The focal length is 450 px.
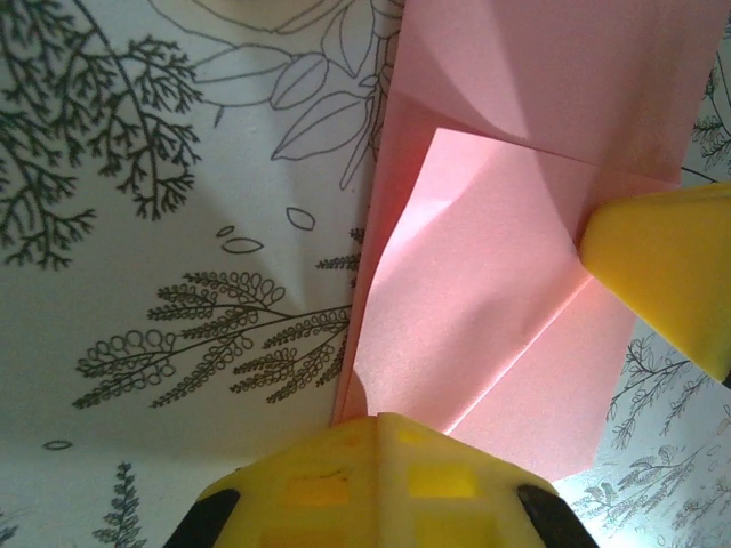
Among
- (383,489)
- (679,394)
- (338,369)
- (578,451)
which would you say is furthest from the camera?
(679,394)

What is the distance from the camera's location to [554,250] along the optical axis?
0.104 meters

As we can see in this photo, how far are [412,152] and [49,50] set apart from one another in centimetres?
5.3

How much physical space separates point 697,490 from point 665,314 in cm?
17.6

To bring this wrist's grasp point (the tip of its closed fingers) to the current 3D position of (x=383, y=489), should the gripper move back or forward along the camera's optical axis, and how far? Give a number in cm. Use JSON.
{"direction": "back", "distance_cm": 3.1}

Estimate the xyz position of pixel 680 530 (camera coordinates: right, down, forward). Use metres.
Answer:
(0.147, 0.121, 0.209)

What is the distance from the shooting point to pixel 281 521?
2.29 inches

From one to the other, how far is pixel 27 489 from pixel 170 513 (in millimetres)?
22

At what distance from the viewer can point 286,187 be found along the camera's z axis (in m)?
0.070

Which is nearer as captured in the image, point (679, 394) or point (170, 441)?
point (170, 441)

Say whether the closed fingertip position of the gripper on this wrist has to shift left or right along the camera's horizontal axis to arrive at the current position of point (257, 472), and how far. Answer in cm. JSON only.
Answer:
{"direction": "left", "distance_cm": 1.9}

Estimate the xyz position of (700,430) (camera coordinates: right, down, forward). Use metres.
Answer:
(0.140, 0.066, 0.186)

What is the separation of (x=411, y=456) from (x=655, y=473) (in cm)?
15.6

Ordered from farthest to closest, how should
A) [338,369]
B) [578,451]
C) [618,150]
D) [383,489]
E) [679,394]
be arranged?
[679,394] > [578,451] > [618,150] > [338,369] > [383,489]

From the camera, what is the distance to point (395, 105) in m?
0.075

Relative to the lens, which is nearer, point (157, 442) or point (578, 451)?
point (157, 442)

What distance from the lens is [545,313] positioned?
0.110 metres

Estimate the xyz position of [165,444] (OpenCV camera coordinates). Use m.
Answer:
(-0.034, 0.028, 0.073)

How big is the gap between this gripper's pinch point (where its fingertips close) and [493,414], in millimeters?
36

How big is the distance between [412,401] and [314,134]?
5.9 cm

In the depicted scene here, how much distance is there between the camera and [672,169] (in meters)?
0.120

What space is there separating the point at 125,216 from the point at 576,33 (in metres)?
0.091

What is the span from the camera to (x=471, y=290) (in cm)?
9.5

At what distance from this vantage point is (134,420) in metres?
0.069

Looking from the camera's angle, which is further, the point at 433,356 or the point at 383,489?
the point at 433,356

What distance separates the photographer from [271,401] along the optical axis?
8.0cm

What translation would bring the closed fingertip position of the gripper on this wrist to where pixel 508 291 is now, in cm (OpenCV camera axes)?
(3.0, -3.0, 0.7)
